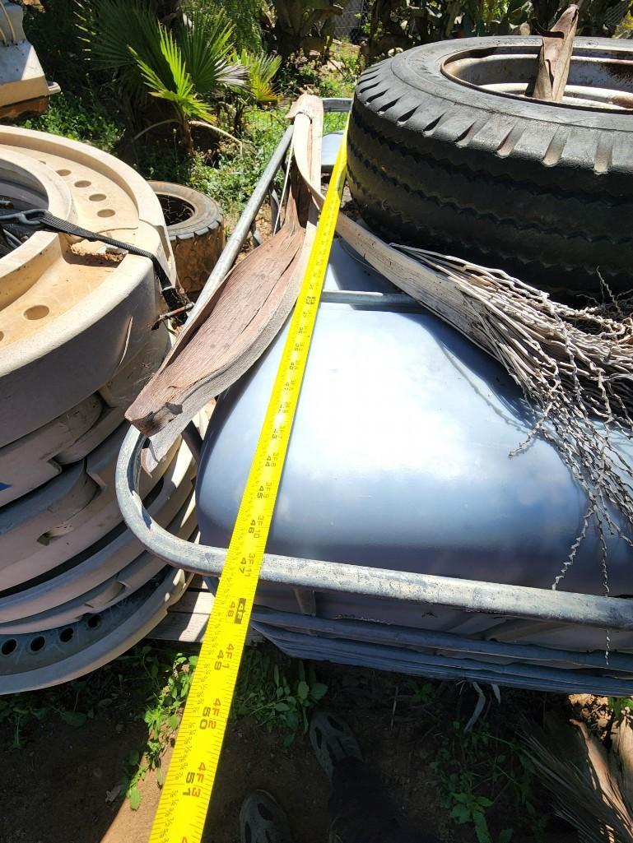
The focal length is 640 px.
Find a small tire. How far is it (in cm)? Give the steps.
Pixel: (192, 232)
Opposite edges: (179, 184), (203, 285)
Size in pixels = sqrt((203 - 179)^2 + (285 - 184)^2) = 104 px
Actual size ≈ 35.8 cm
Depth = focal length * actual size / size in pixels = 640 * 35.8 / 104 = 220.3 cm
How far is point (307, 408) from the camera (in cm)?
101.3
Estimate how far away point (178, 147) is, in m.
2.923
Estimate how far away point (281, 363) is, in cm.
105.4
